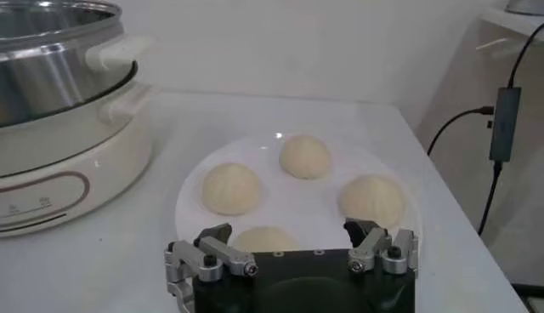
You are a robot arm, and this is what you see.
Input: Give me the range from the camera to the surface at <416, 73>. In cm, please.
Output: Roughly 62.2 centimeters.
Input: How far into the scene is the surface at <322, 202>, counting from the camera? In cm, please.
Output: 39.8 centimeters from the camera.
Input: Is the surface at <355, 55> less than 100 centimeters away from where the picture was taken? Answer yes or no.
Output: yes
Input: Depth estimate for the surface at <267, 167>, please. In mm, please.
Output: It's 453 millimeters away.
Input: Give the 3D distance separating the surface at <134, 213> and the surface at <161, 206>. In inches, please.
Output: Estimated: 1.3 inches.
